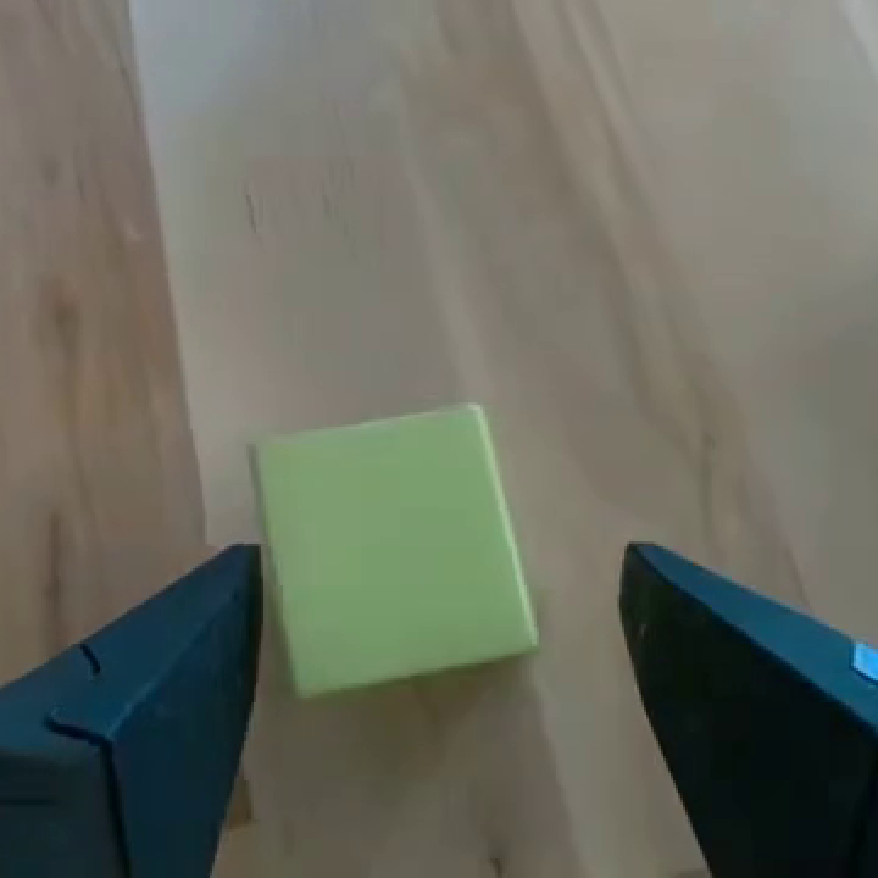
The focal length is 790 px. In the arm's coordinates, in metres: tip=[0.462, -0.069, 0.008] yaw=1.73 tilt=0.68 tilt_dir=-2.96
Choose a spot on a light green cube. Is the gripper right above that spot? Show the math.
Light green cube: pixel (391, 549)
Spot straight below the gripper: (452, 574)
Offset right in the picture ≈ -0.008 m
Offset up in the picture ≈ 0.000 m
Picture right, in the arm's axes = (cos(yaw), sin(yaw)) = (cos(1.73), sin(1.73)) = (-0.159, 0.987)
Picture up, in the arm's axes = (-sin(yaw), cos(yaw)) = (-0.987, -0.159)
Move = offset right · picture right + offset up · picture up = -0.008 · (-0.159, 0.987) + 0.000 · (-0.987, -0.159) = (0.001, -0.008) m
New position = tip + move = (0.462, -0.069) + (0.001, -0.008) = (0.463, -0.077) m
Length of the move = √(0.001² + (-0.008)²) = 0.008 m
Lined up (within 0.02 m)? 0.008 < 0.02, so yes
